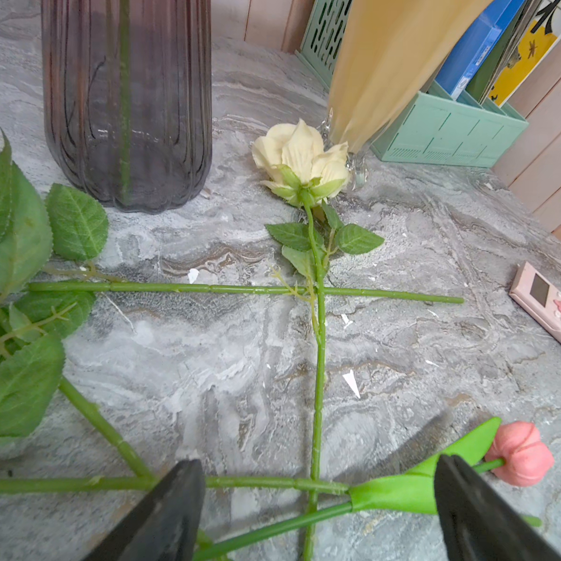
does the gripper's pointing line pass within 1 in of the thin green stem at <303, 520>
Nope

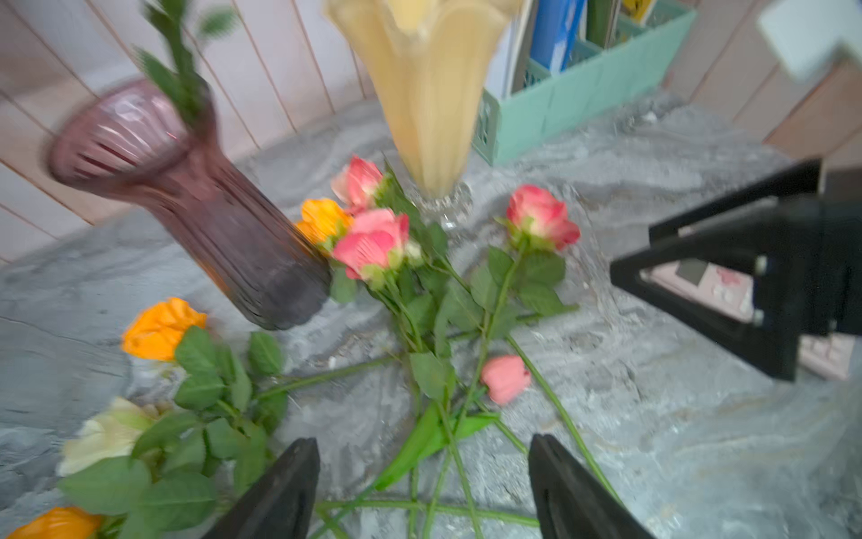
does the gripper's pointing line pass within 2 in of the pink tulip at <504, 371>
Nope

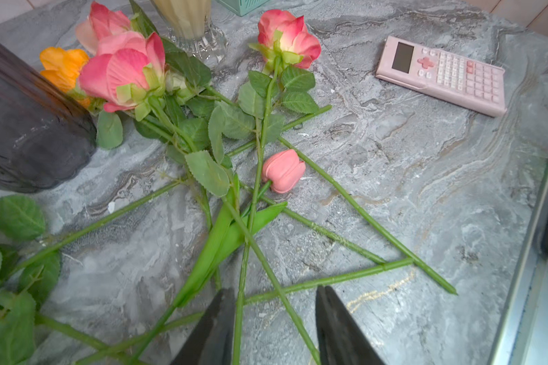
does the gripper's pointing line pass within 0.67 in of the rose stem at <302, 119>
Nope

